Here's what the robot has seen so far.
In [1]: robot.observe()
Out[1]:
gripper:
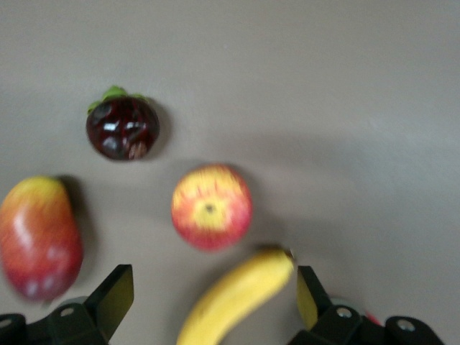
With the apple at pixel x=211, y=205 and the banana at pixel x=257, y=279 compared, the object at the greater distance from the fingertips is the banana.
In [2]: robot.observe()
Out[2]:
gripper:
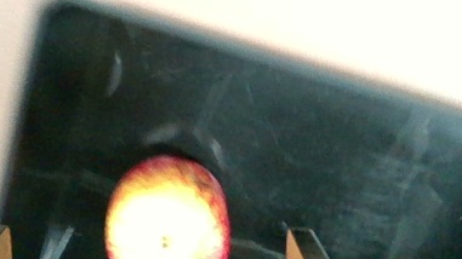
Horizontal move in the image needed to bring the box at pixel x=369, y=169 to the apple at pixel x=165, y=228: left.
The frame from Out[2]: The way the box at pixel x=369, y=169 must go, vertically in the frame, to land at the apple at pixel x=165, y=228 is down.
